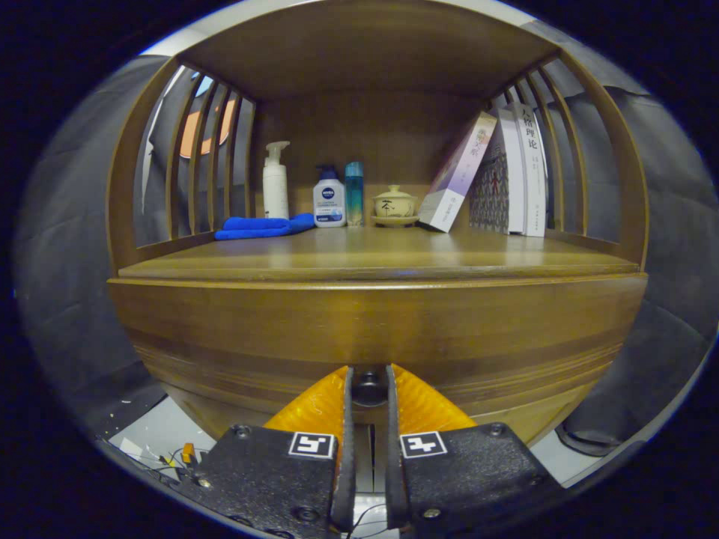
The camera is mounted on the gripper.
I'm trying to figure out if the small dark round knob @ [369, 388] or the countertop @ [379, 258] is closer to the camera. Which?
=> The small dark round knob
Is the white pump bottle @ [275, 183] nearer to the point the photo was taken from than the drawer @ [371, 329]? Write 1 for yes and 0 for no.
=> 0
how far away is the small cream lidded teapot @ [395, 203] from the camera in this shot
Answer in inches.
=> Approx. 15.1 inches
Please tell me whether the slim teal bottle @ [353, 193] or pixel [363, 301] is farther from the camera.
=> The slim teal bottle @ [353, 193]
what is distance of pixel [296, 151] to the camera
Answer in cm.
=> Approx. 44.3 centimetres
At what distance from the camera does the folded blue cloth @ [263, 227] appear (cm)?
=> Approx. 34.6 centimetres
